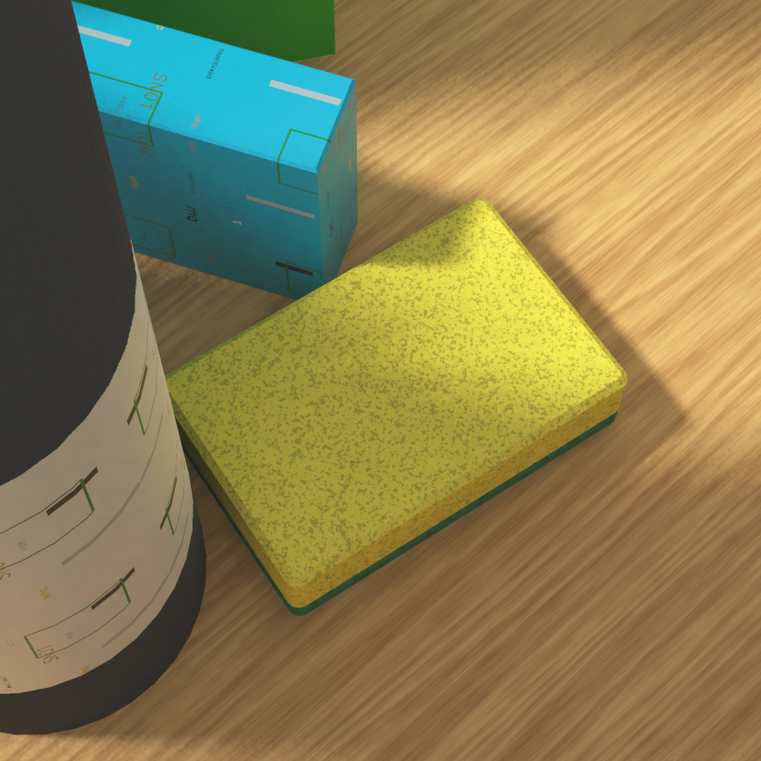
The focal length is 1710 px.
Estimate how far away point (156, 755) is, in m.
0.436
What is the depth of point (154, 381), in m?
0.346
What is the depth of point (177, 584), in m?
0.416
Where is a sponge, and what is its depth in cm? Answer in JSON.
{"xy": [392, 402], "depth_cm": 45.0}
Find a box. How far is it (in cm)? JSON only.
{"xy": [225, 153], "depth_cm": 43.2}
